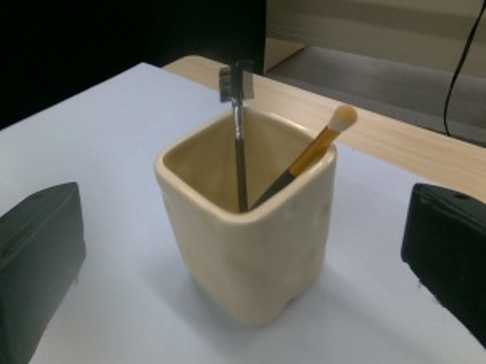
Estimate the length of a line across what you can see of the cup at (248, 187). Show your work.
Real size ≈ 12.4 cm
Edges: (207, 124), (310, 284)
Size in pixels = √((310 − 207)² + (284 − 124)²) = 190 px
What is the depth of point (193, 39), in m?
1.063
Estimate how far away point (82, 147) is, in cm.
42.0
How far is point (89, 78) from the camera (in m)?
0.870
